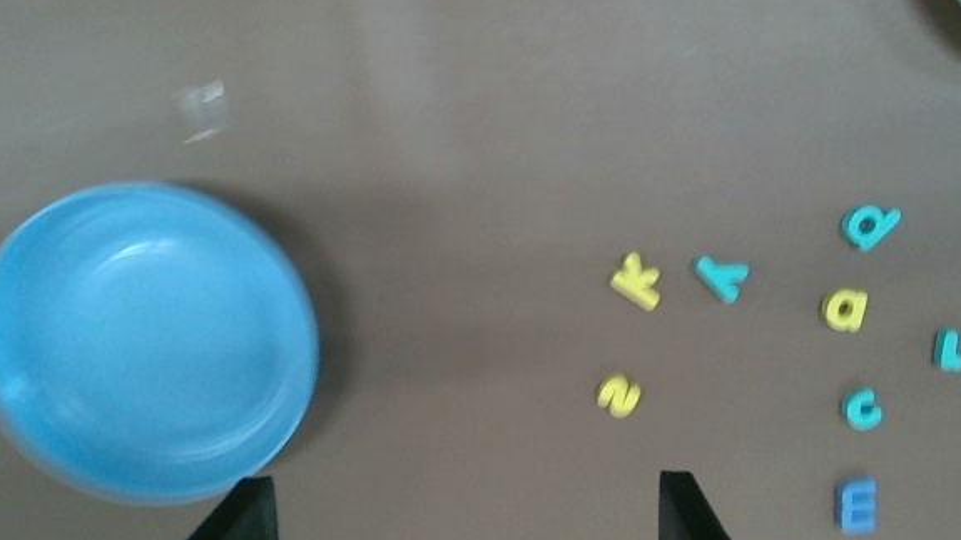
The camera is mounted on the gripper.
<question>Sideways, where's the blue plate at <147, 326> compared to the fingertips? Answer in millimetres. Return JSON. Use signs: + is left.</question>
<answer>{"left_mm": 217}</answer>
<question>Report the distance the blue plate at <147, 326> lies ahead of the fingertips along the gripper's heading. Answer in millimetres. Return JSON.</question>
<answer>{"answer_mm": 237}</answer>
